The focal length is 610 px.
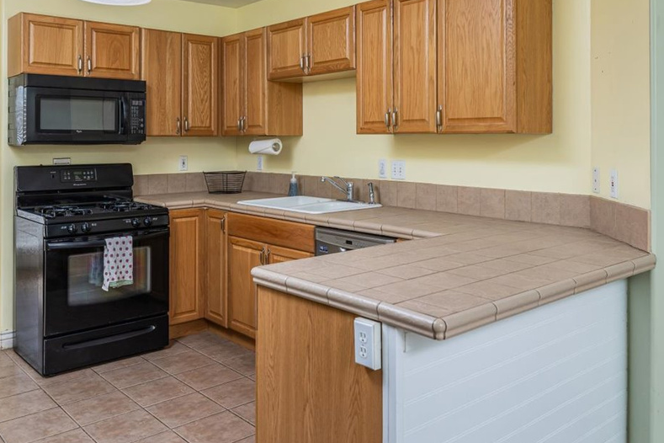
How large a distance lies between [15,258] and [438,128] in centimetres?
276

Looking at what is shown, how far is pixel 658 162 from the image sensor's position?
2051mm

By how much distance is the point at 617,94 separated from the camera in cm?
235

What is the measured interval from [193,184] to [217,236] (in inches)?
35.0

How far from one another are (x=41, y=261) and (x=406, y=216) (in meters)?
2.05

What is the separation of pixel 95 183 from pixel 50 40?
0.94 metres

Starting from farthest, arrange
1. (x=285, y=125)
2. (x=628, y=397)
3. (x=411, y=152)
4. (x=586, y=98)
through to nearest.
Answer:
(x=285, y=125)
(x=411, y=152)
(x=586, y=98)
(x=628, y=397)

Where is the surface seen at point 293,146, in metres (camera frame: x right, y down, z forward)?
(-0.28, -0.54, 4.43)

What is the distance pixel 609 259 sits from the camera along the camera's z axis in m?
2.01

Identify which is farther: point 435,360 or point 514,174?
point 514,174

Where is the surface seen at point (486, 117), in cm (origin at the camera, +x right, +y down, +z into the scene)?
(71, -48, 280)

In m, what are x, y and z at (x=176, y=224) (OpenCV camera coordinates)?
(-1.03, 0.02, 4.04)

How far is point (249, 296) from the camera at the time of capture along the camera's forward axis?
380 cm

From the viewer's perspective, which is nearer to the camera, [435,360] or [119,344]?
[435,360]

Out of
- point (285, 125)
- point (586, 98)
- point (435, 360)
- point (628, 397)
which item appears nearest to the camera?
point (435, 360)

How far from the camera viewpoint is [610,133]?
243cm

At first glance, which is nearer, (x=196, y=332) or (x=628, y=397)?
(x=628, y=397)

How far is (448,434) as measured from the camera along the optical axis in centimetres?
156

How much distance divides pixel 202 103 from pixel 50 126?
109 centimetres

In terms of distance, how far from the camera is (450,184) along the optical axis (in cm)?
336

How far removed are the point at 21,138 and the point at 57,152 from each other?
0.44 meters

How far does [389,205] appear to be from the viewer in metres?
3.68

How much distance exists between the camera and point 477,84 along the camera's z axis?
2.82m
